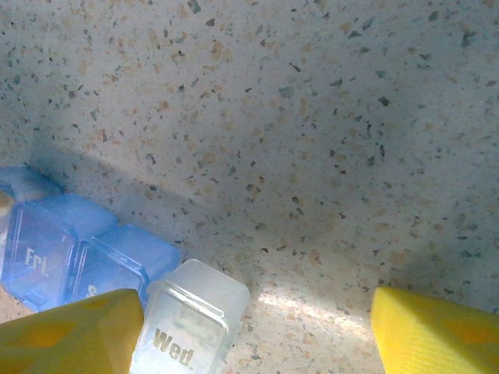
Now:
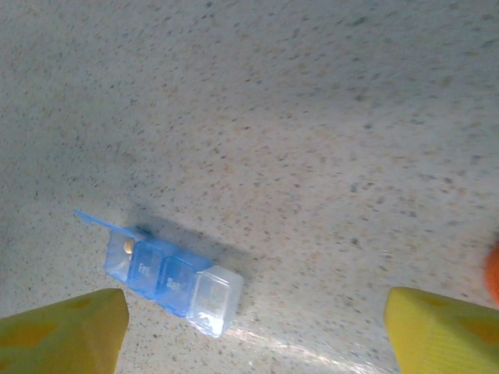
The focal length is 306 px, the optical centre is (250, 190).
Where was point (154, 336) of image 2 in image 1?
hidden
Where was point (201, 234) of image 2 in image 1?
[153, 189]
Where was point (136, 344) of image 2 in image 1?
hidden
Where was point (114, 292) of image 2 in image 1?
on the gripper
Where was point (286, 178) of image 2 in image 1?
[359, 82]
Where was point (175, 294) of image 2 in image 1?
hidden
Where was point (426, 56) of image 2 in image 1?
out of view
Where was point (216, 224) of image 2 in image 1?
[185, 173]
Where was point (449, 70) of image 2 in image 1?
out of view
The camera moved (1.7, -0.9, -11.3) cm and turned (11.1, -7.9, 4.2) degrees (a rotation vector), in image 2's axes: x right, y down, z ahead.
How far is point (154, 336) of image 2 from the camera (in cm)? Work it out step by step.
Same point in image 1: hidden, so can't triangulate
Depth ≈ 25.0 cm
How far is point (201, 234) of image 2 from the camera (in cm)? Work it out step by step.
Same point in image 1: (153, 189)
Lens distortion: small
Corrected for the turn = (153, 189) rotated by (-11.1, 7.9, -4.2) degrees = (199, 254)
Shift in y = 254 - 234 = 20 px
Pixels from centre = 254 - 190 = 64 px
Depth = (focal length × move down - pixels from centre × move ahead) / shift = (306 × (-0.9) - 64 × (-11.3)) / 20 = (-275.4 - (-723.2)) / 20 = 447.8 / 20 = 22.4 cm
